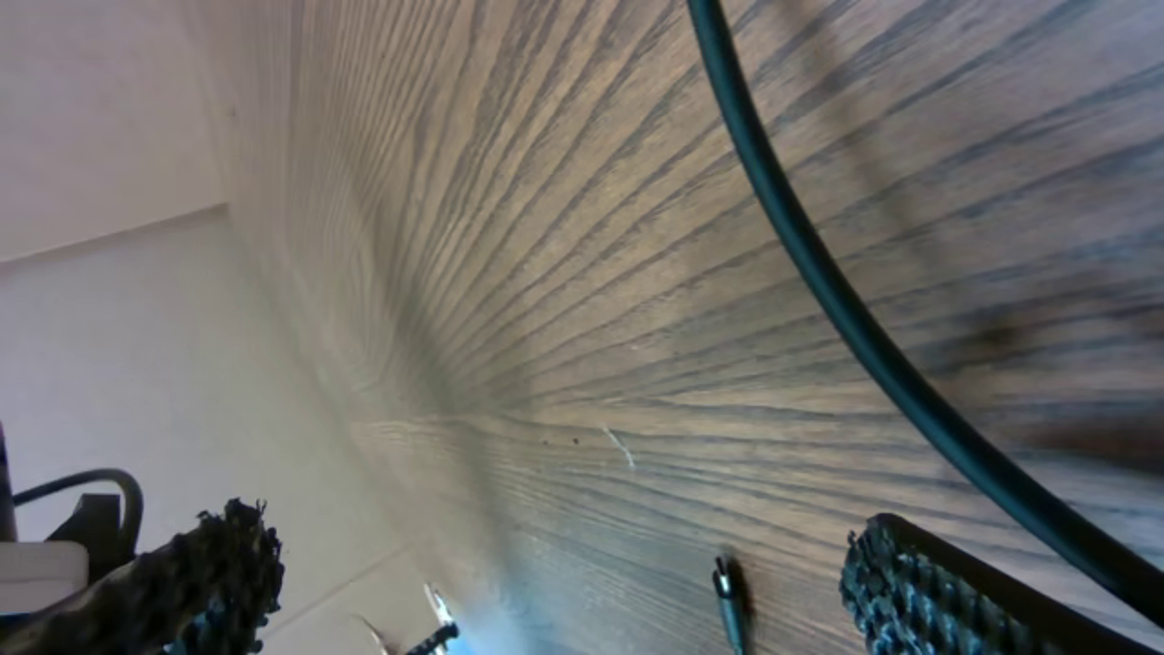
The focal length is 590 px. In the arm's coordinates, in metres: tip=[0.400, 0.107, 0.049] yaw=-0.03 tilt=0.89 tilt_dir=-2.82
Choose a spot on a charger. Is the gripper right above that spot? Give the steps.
Charger: at (821, 273)
Where the gripper would land: (794, 370)
Gap right in the image ≈ 0.010 m
Gap up in the image ≈ 0.041 m
Image right, in the arm's axes = (cos(yaw), sin(yaw)) = (cos(-0.03), sin(-0.03)) = (1.000, -0.030)
Image up, in the arm's axes = (-sin(yaw), cos(yaw)) = (0.030, 1.000)
Move = gap right * image right + gap up * image up = 0.010 * (1.000, -0.030) + 0.041 * (0.030, 1.000) = (0.011, 0.041) m
Target = tip + move = (0.400, 0.107) + (0.011, 0.041) = (0.411, 0.148) m
Length of the move = sqrt(0.011^2 + 0.041^2) = 0.042 m
Lined up (within 0.02 m)? 0.042 >= 0.02, so no
